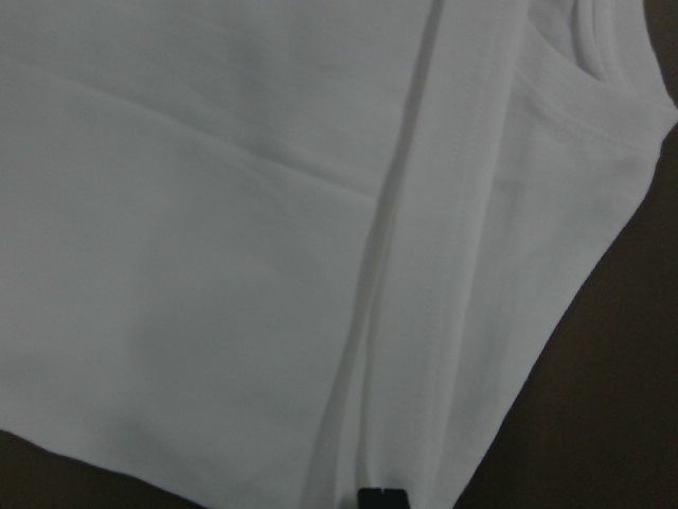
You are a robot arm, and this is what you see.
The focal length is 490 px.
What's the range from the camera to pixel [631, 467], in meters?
Its depth is about 0.192 m.
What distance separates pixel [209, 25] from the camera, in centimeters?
Somewhere near 19.1 cm.
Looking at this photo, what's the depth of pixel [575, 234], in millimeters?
I'd estimate 200 mm.
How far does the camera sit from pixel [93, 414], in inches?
6.6 in from the camera.
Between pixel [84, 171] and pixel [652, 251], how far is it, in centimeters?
Best guess: 22.7 cm.
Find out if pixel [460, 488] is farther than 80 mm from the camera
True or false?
True.
